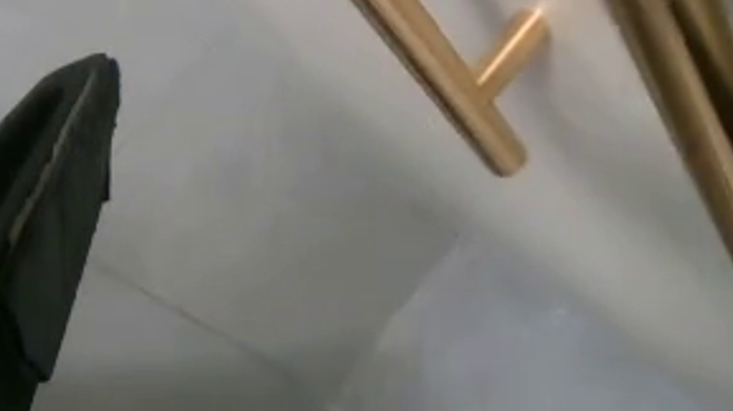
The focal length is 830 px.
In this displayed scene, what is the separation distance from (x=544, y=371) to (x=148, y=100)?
43.7 centimetres

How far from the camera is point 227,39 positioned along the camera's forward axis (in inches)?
24.08

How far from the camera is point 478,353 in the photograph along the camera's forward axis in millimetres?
828

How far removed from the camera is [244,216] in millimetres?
695

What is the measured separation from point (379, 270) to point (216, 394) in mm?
189

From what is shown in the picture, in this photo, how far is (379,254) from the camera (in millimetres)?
814

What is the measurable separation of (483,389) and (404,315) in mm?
116

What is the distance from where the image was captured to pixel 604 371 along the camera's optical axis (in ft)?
2.48

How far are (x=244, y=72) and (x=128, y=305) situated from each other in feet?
0.68

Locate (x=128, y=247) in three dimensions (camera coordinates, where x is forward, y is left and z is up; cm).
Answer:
(64.4, 18.2, -3.1)

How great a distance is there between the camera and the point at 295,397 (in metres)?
0.84

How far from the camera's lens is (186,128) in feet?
2.04

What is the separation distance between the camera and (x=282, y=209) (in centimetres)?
71.5

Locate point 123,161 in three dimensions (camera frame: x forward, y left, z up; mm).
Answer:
(609, 178, 33)

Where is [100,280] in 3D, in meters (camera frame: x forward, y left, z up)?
(0.649, 0.204, -0.056)

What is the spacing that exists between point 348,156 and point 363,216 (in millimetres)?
73

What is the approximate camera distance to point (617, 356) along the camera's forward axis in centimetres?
75.7
